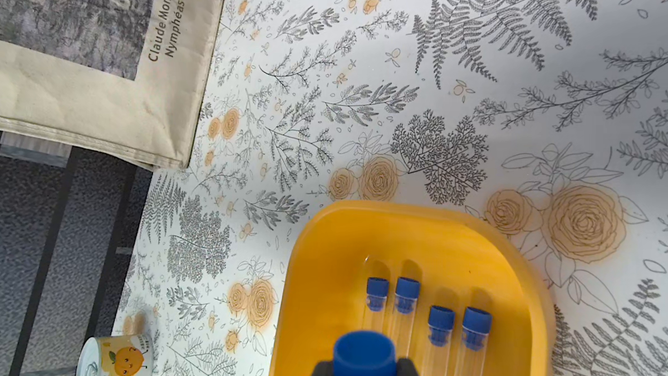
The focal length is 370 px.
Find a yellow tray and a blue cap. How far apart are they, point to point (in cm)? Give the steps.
Yellow tray: pixel (477, 272), depth ≈ 23.3 cm
Blue cap: pixel (362, 365), depth ≈ 8.3 cm
Difference across the image ≈ 7.6 cm
Depth difference = 23.3 − 8.3 = 15.0 cm
Distance = √(difference across the image² + depth difference²) = √(7.6² + 15.0²) = 16.8 cm
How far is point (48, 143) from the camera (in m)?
0.568
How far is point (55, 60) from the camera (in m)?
0.463
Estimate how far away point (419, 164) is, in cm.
28.3
